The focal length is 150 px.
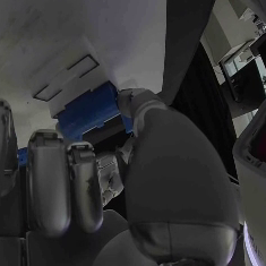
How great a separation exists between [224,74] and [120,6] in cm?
153.8

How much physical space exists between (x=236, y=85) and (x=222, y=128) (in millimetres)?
381

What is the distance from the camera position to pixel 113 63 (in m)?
0.146

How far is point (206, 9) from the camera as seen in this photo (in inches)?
5.61

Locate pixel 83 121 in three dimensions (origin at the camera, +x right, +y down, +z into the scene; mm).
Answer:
(-44, -8, 130)

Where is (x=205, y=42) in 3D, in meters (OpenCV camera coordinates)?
(0.713, -0.666, 1.286)

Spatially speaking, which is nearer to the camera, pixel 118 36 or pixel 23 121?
pixel 118 36

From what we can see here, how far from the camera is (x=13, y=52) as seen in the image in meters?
0.069

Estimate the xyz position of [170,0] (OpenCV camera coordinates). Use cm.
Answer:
(3.4, -8.4, 10.5)

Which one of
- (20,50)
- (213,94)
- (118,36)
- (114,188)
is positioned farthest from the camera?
(213,94)

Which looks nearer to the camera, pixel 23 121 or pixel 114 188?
pixel 23 121

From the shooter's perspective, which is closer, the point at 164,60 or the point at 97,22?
the point at 97,22

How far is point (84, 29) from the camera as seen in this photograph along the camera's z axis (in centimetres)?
8.8

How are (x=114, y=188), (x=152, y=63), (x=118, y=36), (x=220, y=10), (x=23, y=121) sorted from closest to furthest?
(x=118, y=36)
(x=23, y=121)
(x=152, y=63)
(x=114, y=188)
(x=220, y=10)

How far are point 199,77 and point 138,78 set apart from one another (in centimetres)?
132.2

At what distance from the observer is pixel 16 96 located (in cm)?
10.5

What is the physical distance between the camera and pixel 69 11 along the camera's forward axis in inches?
2.77

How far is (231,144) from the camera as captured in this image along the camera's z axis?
50.69 inches

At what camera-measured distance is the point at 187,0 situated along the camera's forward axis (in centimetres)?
11.4

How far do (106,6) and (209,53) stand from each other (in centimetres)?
153.8

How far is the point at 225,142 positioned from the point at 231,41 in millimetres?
706

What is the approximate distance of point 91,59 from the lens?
10.0 centimetres

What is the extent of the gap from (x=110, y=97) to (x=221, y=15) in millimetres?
1418
